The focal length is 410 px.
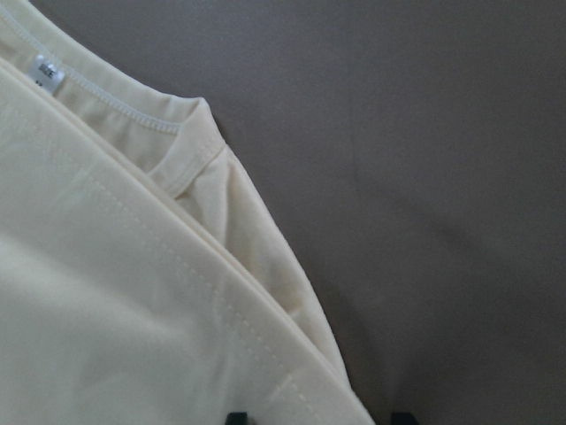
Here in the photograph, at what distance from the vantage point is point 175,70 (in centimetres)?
18.1

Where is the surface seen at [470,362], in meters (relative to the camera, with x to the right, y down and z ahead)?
(0.066, 0.054, 0.145)

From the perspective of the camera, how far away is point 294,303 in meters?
0.154

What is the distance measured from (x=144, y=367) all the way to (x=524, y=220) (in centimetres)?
15.3

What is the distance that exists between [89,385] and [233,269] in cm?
7.7

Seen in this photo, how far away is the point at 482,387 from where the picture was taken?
0.144 meters

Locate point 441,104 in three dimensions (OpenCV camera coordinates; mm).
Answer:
(61, -41, 158)

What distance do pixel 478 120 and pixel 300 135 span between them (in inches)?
2.68

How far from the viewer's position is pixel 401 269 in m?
0.153

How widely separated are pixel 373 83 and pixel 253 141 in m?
0.054

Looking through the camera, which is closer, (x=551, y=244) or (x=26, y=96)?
(x=551, y=244)

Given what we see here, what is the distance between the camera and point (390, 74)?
164mm

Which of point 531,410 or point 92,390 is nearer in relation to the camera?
point 531,410

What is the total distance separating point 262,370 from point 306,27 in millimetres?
138

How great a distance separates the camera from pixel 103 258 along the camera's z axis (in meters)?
0.172

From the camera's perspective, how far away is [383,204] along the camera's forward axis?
0.515 feet

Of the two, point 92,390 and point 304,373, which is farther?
point 92,390

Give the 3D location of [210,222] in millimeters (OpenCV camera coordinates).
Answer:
(-29, 5, 165)

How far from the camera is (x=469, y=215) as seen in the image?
0.151 m

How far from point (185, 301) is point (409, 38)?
0.450ft

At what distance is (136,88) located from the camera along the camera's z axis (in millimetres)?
177
